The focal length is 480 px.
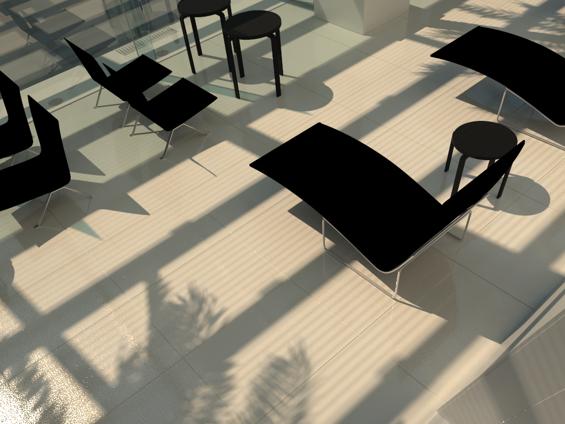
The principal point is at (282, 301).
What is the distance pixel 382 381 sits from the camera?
351 centimetres

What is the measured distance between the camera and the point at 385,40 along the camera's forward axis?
6676 millimetres

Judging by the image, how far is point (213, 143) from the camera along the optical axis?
5.52 metres

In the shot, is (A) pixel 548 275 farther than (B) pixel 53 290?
No

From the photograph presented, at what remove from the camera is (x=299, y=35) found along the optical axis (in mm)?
6985

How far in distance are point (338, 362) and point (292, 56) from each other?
16.0ft

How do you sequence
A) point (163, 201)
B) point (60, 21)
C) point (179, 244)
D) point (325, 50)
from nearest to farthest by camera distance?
point (179, 244) < point (163, 201) < point (60, 21) < point (325, 50)

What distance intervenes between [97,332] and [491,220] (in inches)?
143

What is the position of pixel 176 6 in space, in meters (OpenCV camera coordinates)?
(-1.45, -4.02, 6.55)

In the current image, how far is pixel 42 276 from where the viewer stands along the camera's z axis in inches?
175

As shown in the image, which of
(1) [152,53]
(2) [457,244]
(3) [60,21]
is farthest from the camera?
(1) [152,53]

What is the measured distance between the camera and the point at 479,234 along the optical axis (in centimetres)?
431

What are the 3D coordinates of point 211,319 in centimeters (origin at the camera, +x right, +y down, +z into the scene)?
(-59, 15, 399)

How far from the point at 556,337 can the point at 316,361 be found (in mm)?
1846

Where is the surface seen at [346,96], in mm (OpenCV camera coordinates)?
(786, -2502, 5883)

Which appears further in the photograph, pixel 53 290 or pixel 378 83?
pixel 378 83

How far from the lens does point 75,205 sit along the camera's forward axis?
16.6ft

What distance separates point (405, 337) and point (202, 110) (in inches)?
156

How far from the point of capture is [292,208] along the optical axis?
15.5ft

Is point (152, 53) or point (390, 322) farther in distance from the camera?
point (152, 53)

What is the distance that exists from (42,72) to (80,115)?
628 millimetres

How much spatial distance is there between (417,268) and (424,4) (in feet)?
17.5

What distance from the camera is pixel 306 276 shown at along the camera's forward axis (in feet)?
13.7
